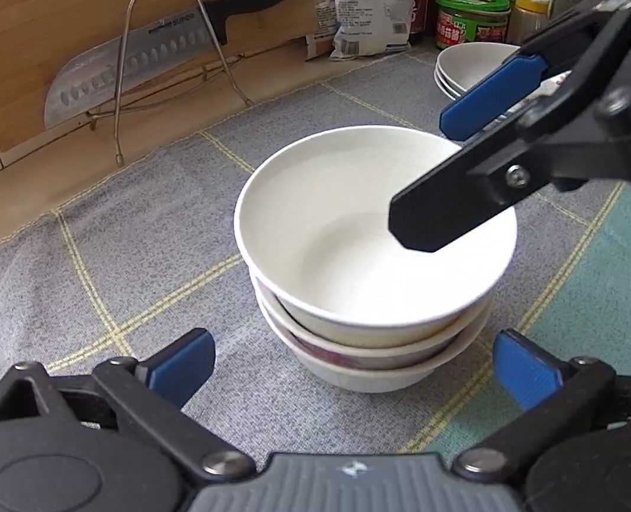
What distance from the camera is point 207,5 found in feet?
1.12

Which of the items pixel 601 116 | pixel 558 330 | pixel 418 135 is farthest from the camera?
pixel 558 330

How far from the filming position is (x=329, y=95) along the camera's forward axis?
429mm

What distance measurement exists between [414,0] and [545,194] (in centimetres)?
33.7

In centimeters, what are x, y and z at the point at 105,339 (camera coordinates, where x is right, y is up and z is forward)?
(-12.2, -4.9, 23.2)

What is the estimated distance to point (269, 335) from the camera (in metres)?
0.23

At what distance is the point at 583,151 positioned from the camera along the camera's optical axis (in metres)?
0.06

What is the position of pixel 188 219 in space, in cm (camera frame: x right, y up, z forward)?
(-8.9, 2.5, 29.8)

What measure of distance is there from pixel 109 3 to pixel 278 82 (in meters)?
0.21

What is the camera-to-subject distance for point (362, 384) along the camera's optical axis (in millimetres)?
172

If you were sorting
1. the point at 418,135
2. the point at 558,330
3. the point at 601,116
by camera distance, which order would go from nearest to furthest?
1. the point at 601,116
2. the point at 418,135
3. the point at 558,330

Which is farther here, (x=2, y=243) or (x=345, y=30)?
(x=345, y=30)

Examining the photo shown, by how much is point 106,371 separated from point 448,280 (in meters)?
0.14

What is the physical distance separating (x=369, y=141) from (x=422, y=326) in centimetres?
10.2

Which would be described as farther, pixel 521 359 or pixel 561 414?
pixel 521 359

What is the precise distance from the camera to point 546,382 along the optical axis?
0.331 feet

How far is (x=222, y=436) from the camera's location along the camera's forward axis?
0.638ft

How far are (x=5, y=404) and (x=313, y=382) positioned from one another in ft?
0.52

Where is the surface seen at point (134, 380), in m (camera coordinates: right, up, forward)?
(-0.041, -0.029, 0.092)

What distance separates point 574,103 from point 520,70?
0.382 feet

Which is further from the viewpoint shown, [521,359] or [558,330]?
[558,330]

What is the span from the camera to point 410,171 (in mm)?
206

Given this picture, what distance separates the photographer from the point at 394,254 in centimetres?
21.0
